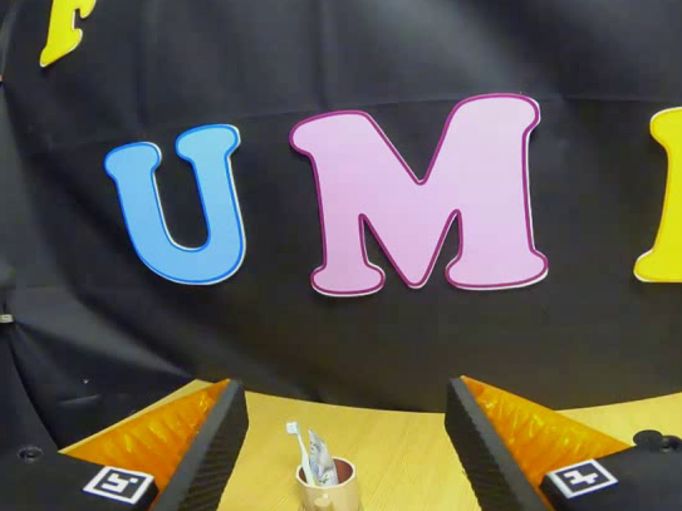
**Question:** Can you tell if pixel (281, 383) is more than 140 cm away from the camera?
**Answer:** no

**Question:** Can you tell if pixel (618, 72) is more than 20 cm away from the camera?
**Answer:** yes

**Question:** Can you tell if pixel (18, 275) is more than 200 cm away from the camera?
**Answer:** no

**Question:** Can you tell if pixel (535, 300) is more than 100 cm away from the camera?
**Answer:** no

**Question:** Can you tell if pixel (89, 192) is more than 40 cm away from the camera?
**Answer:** yes

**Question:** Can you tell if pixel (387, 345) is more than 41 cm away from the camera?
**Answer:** yes

